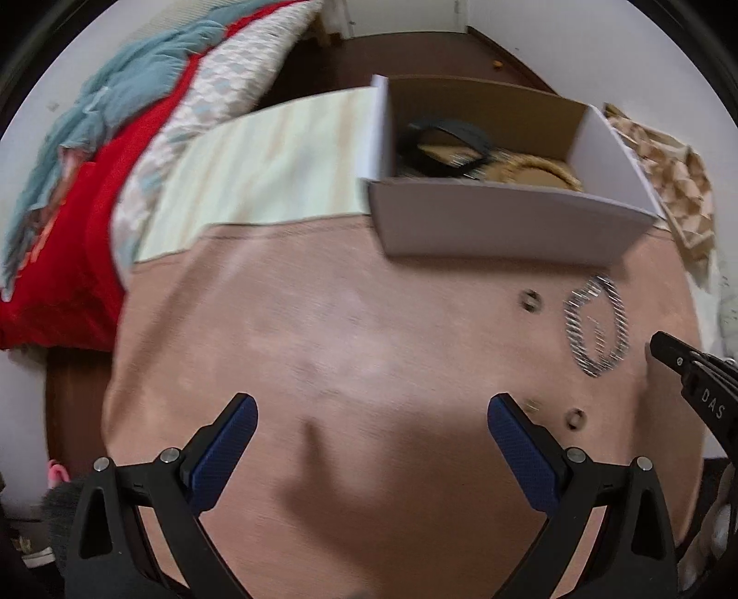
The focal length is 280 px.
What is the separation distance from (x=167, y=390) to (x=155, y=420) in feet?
0.100

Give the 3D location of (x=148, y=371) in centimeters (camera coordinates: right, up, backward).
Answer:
(-18.5, -4.8, -17.8)

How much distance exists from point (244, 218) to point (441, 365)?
0.601 ft

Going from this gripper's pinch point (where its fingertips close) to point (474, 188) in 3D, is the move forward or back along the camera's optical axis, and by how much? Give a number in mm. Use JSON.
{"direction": "back", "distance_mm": 18}

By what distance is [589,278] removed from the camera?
159mm

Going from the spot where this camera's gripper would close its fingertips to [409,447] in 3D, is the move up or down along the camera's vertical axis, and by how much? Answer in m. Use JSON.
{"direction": "down", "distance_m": 0.040}

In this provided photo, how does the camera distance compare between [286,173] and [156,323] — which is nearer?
[156,323]

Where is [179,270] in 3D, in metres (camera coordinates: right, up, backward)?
(-0.158, 0.035, -0.193)

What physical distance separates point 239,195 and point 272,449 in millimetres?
204

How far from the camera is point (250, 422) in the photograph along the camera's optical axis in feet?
0.336

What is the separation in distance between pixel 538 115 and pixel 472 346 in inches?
7.69

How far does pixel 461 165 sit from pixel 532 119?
9.4cm

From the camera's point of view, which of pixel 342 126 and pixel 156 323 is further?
pixel 342 126

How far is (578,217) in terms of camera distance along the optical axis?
116mm

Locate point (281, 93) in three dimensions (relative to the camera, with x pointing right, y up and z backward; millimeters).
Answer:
(-458, 1124, -1074)

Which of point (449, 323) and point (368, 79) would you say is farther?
point (368, 79)

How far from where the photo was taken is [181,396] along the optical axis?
0.170 meters

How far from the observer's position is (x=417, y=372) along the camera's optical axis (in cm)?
15.8

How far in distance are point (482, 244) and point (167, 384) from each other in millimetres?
247

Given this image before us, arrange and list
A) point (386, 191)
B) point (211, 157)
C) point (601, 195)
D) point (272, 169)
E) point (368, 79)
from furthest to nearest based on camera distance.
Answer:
point (368, 79)
point (211, 157)
point (272, 169)
point (601, 195)
point (386, 191)

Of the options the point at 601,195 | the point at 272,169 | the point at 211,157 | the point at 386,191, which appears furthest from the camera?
the point at 211,157

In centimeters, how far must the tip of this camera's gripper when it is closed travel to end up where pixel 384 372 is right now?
3.1

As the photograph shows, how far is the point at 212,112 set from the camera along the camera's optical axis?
309 mm

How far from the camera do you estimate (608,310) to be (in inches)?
5.91

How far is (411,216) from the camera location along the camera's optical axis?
0.140m

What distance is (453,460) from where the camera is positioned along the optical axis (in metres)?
0.139

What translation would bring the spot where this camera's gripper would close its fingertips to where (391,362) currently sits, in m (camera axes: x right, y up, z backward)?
(0.012, 0.006, -0.031)
